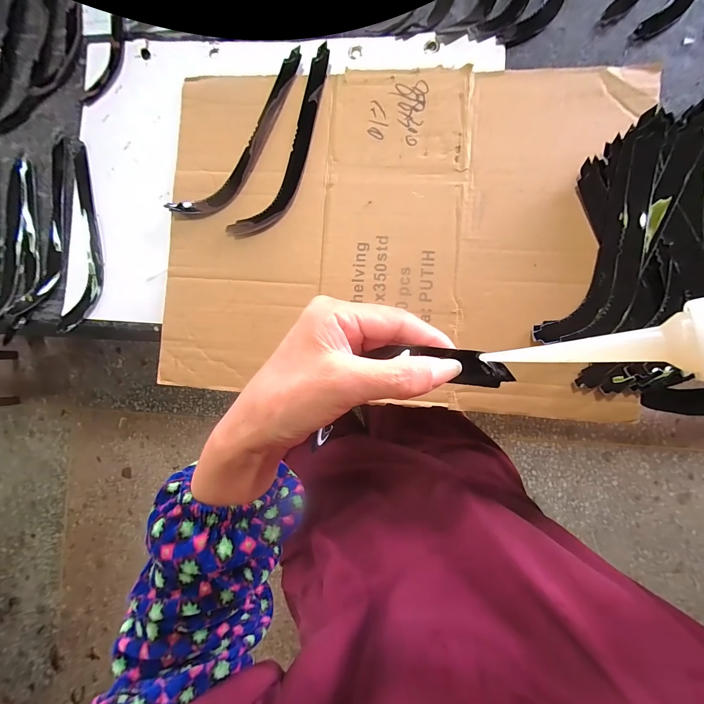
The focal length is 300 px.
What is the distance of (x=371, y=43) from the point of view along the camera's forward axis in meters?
0.321

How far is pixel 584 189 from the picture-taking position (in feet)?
0.939

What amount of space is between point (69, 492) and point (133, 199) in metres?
1.459

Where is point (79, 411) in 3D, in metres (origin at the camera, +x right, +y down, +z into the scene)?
(-1.115, 0.241, 1.223)

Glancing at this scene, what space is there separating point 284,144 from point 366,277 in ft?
0.552

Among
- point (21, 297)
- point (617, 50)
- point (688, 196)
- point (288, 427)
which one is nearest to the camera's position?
point (288, 427)

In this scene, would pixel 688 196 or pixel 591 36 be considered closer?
pixel 688 196

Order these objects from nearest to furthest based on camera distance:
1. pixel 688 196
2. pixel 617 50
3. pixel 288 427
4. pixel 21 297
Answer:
1. pixel 288 427
2. pixel 688 196
3. pixel 617 50
4. pixel 21 297

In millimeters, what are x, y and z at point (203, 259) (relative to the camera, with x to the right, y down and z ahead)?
(-161, -100, 326)

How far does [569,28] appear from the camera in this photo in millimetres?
302

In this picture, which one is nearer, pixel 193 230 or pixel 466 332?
pixel 466 332

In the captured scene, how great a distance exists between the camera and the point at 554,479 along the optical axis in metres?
1.014

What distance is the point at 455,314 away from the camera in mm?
298

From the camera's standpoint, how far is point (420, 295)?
0.988ft

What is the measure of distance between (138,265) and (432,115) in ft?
1.155

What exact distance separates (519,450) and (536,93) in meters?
1.020

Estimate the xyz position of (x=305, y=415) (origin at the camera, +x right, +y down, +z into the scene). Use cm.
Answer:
(-2.2, 3.0, 14.2)

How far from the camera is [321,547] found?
1.118 feet

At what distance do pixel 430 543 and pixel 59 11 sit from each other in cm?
75.0

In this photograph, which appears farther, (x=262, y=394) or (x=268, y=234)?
(x=268, y=234)

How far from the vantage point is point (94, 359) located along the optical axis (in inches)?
46.84

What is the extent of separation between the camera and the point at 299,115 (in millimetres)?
317

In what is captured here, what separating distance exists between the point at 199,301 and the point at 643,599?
43.8 centimetres
